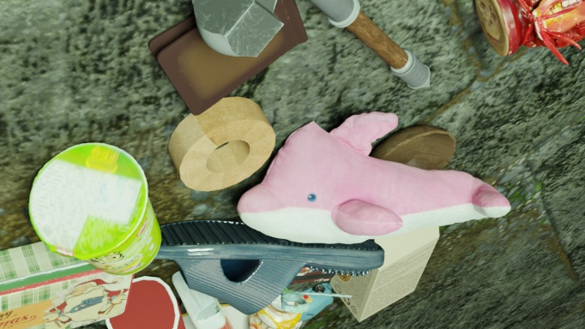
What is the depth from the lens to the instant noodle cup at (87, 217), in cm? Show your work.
Edge pixels: (28, 214), (155, 214)
Real span across the line of sight ≈ 10.9 cm
Apparent span = 155 − 28 = 127 px
Focal length ≈ 790 px
Depth = focal length × real span ÷ apparent span = 790 × 10.9 ÷ 127 = 67.8 cm
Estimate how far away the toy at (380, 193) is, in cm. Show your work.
Edge pixels: (248, 226), (487, 183)
Real span across the line of sight ≈ 24.0 cm
Apparent span = √((487 − 248)² + (226 − 183)²) = 243 px
Depth = focal length × real span ÷ apparent span = 790 × 24.0 ÷ 243 = 78.0 cm
